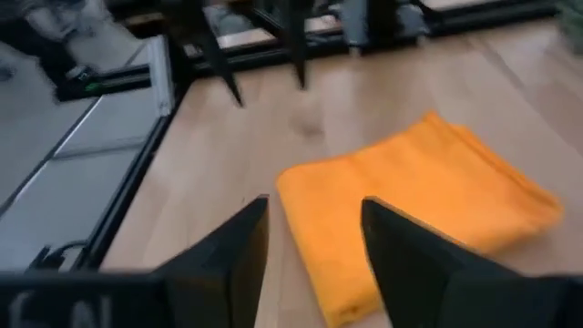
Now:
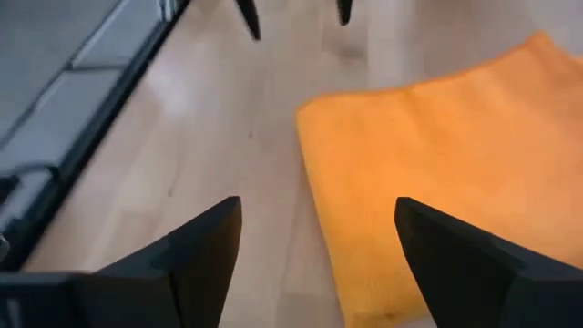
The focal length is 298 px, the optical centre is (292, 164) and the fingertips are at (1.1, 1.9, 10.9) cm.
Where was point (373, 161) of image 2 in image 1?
[334, 207]
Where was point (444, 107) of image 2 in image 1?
[377, 165]
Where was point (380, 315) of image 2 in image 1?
[347, 310]
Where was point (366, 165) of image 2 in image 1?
[329, 210]
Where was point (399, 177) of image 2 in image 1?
[352, 216]
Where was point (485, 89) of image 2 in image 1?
[403, 150]
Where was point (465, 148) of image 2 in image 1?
[393, 192]
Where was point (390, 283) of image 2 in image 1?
[353, 286]
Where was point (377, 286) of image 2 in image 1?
[344, 290]
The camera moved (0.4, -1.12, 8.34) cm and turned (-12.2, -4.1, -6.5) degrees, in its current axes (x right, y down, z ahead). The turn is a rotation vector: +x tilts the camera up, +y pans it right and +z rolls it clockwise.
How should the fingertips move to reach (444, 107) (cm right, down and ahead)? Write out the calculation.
Same point in image 1: (377, 165)
Lens distortion: small
Without the rotation = (377, 165) rotated by (12.2, 4.1, 6.5) degrees = (405, 111)
Parallax in x = 405 - 444 = -39 px
Pixels from centre = 405 - 292 = 113 px
Depth = (focal length * move right - pixels from centre * move ahead) / parallax = (298 * 0.4 - 113 * 8.34) / (-39) = (119.2 - 942.42) / (-39) = -823.22 / (-39) = 21.1 cm
Right of the camera = (x - centre x) * depth / focal length = (444 - 292) * 21.1 / 298 = 10.8 cm
Down from the camera = (y - centre y) * depth / focal length = (107 - 164) * 21.1 / 298 = -4.0 cm
Offset = (right, down, depth) - fingertips = (10.8, -4.0, 21.1) - (1.1, 1.9, 10.9) = (9.7, -5.9, 10.2) cm
Between the fingers? no
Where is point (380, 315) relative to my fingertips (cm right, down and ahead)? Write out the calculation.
Same point in image 1: (347, 310)
Lens distortion: small
Without the rotation = (347, 310) rotated by (12.2, 4.1, 6.5) degrees = (352, 245)
Parallax in y = 245 - 315 = -70 px
Pixels from centre = 245 - 164 = 81 px
Depth = (focal length * move down - pixels from centre * move ahead) / parallax = (298 * (-1.12) - 81 * 8.34) / (-70) = (-333.76 - 675.54) / (-70) = -1009.3 / (-70) = 14.4 cm
Right of the camera = (x - centre x) * depth / focal length = (380 - 292) * 14.4 / 298 = 4.3 cm
Down from the camera = (y - centre y) * depth / focal length = (315 - 164) * 14.4 / 298 = 7.3 cm
Offset = (right, down, depth) - fingertips = (4.3, 7.3, 14.4) - (1.1, 1.9, 10.9) = (3.2, 5.4, 3.5) cm
Between the fingers? no
